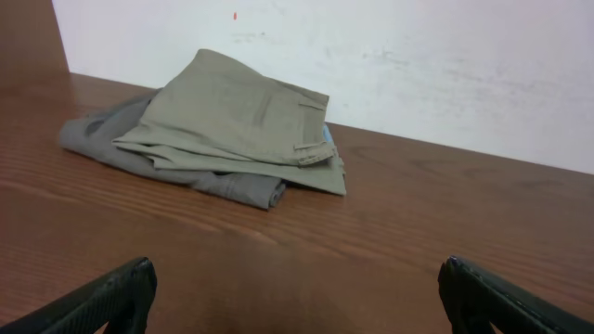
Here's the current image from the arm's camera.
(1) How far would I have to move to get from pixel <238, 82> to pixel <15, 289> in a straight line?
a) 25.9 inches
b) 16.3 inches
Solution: b) 16.3 inches
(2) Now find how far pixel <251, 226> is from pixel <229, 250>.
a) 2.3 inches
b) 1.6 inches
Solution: b) 1.6 inches
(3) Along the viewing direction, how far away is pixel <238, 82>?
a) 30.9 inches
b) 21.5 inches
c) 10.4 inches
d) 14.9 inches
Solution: b) 21.5 inches
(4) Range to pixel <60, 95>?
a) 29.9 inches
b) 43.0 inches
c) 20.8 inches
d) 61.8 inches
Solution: c) 20.8 inches
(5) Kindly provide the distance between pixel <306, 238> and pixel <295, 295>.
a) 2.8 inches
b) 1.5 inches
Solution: a) 2.8 inches
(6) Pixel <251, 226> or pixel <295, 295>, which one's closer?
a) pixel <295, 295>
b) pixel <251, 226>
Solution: a) pixel <295, 295>
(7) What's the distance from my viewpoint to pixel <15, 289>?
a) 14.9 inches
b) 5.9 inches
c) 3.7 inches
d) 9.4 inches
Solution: d) 9.4 inches
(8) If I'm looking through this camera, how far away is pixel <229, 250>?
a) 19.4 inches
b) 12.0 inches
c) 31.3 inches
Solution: b) 12.0 inches
